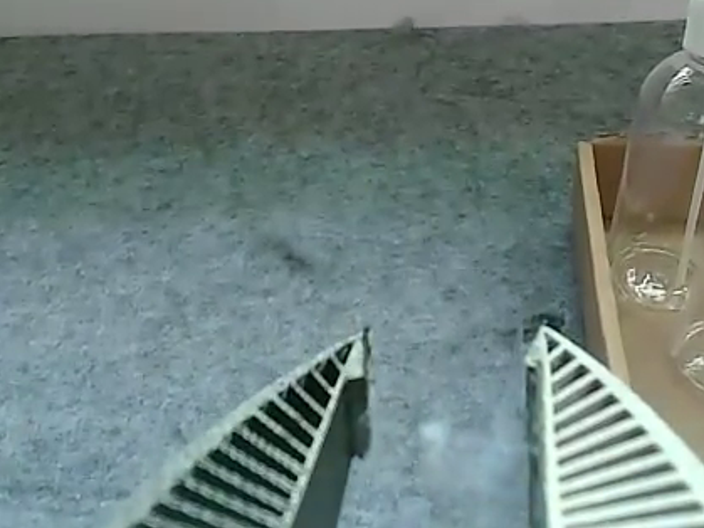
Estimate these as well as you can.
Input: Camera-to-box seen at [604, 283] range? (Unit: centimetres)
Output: 23.5
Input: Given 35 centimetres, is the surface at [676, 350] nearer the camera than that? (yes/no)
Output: Yes.
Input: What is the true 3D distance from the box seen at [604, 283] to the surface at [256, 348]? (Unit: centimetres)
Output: 12.6
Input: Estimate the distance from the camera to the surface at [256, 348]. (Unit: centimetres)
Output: 28.1
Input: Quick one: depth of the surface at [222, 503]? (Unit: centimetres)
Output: 9.6
